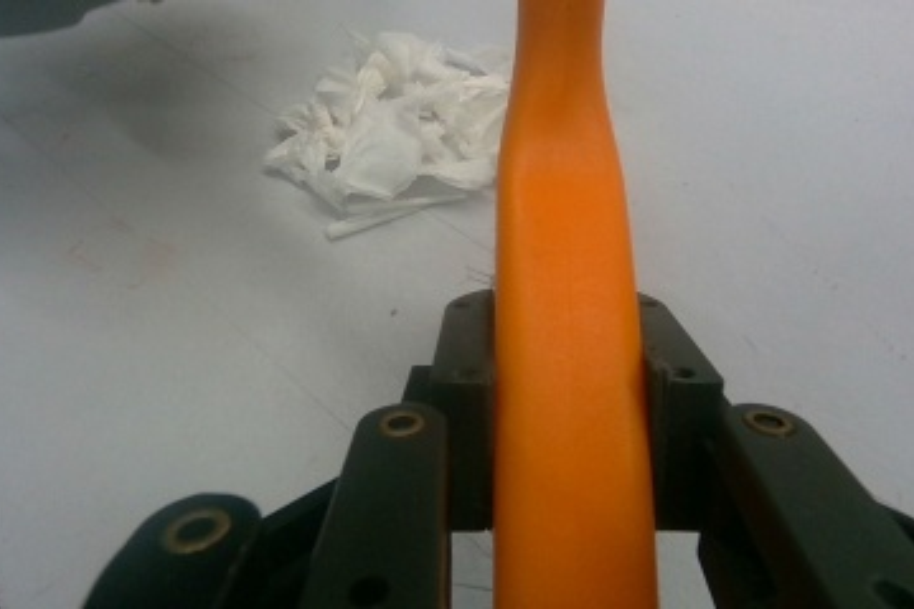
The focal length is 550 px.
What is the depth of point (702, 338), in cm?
20.8
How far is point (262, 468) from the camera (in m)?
0.19
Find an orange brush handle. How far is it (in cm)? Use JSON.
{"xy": [575, 526], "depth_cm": 7.4}
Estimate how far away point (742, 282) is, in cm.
22.0
